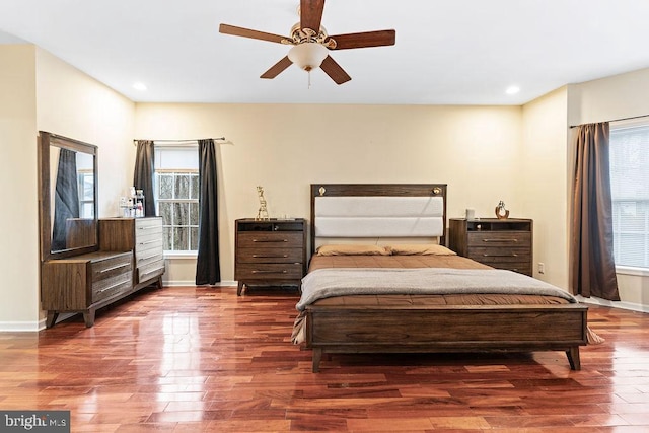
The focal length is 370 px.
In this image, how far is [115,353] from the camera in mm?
2975

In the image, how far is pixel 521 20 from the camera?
117 inches

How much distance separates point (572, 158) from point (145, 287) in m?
5.91

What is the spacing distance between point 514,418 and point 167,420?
6.34 feet

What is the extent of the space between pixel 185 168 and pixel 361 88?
2.83m

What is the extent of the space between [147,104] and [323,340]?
14.9ft

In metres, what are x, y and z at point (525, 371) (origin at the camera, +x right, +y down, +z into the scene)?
(1.43, 1.10, 2.63)

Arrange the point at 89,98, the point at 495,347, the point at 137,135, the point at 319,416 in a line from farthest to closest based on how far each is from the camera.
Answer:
the point at 137,135 > the point at 89,98 > the point at 495,347 > the point at 319,416

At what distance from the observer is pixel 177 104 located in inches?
211

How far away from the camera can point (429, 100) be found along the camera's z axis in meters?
5.25

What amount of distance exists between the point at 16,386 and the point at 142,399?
2.93 ft

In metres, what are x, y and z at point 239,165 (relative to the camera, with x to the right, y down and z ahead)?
(-1.24, -0.74, 5.41)

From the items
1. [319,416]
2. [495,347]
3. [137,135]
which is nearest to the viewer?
[319,416]

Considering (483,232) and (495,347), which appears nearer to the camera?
(495,347)

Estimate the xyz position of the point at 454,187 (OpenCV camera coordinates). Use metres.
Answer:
(1.93, -0.43, 5.46)

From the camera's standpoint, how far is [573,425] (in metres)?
2.00

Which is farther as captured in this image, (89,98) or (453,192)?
(453,192)

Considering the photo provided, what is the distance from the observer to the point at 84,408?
2.17m

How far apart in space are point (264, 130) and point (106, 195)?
88.6 inches

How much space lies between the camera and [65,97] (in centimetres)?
389

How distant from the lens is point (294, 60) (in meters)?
2.50

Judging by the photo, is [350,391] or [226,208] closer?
[350,391]

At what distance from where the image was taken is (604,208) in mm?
4254
